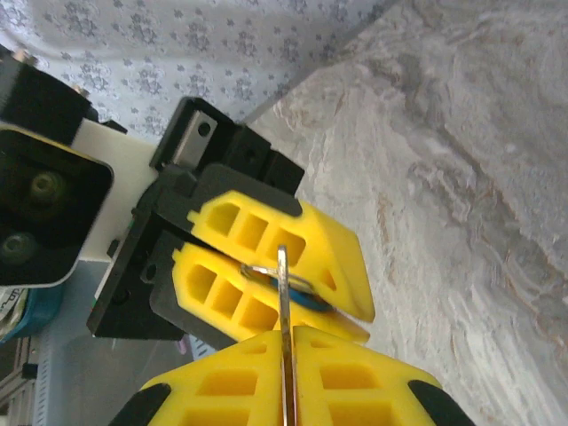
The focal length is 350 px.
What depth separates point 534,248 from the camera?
33.9 centimetres

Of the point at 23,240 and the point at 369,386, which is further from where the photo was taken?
the point at 23,240

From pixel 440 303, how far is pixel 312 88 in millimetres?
428

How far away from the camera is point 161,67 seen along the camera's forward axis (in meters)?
0.60

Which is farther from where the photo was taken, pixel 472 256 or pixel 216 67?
pixel 216 67

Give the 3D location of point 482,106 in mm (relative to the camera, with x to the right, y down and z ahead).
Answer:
(249, -136, 434)

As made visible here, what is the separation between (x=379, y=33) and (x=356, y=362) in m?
0.64

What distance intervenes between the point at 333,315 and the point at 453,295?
30.9 cm

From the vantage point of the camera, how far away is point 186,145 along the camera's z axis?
0.14 m

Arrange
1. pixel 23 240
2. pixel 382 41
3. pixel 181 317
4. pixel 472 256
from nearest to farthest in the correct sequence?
pixel 23 240 → pixel 181 317 → pixel 472 256 → pixel 382 41

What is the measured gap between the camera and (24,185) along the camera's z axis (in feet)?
0.29

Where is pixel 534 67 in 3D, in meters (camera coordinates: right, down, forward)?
(0.306, -0.178, 0.420)

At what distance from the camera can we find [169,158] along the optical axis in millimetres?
143

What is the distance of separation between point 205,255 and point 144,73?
0.58 m

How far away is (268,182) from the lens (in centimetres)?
16.4

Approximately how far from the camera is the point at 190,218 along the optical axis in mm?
119

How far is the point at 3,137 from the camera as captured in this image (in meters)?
0.08
